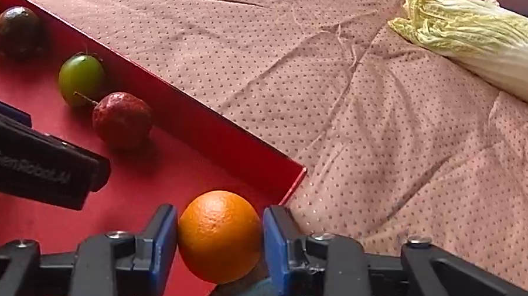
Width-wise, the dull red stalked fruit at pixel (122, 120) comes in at 36 millimetres.
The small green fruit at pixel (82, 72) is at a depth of 268 millimetres.
